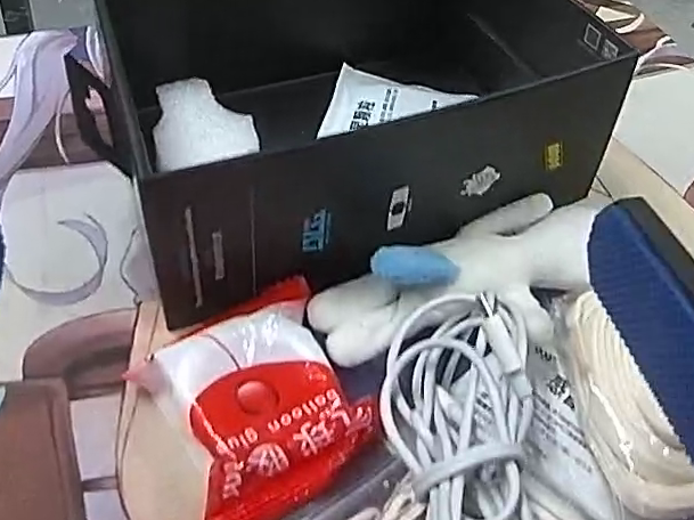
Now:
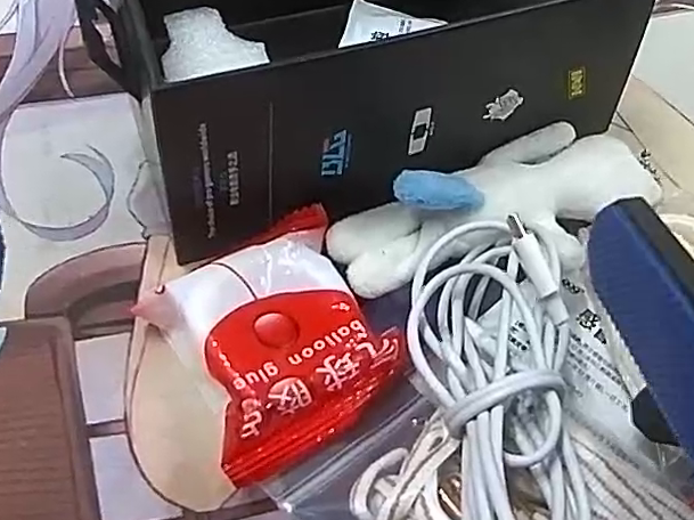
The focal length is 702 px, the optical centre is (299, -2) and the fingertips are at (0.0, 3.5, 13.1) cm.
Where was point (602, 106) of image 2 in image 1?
[580, 176]
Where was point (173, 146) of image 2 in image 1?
[161, 225]
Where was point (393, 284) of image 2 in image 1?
[370, 353]
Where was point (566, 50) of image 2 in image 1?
[545, 125]
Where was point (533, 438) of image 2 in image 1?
[495, 503]
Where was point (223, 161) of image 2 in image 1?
[208, 240]
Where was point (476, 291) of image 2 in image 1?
[448, 363]
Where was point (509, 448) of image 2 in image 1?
[471, 514]
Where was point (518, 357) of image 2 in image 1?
[483, 428]
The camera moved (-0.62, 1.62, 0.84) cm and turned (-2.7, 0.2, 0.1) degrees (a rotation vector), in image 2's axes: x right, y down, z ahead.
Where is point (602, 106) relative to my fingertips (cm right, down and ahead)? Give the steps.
Match in image 1: (580, 176)
Lens distortion: too large to triangulate
Depth ≈ 24.7 cm
Right of the camera ≈ 11.5 cm
Down from the camera ≈ 4.1 cm
From the fingertips = (right, down, depth) - fingertips = (11.5, 4.1, 24.7) - (0.0, 3.5, 13.1) = (11.5, 0.6, 11.6) cm
Is that point where the fingertips would close? no
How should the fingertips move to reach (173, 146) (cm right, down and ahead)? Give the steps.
Match in image 1: (161, 225)
Lens distortion: too large to triangulate
Depth ≈ 17.7 cm
Right of the camera = (x - centre x) * depth / focal length = (173 - 299) * 17.7 / 702 = -3.2 cm
Down from the camera = (y - centre y) * depth / focal length = (146 - (-2)) * 17.7 / 702 = 3.7 cm
From the fingertips = (right, down, depth) - fingertips = (-3.2, 3.7, 17.7) - (0.0, 3.5, 13.1) = (-3.2, 0.2, 4.6) cm
Is that point where the fingertips would close? no
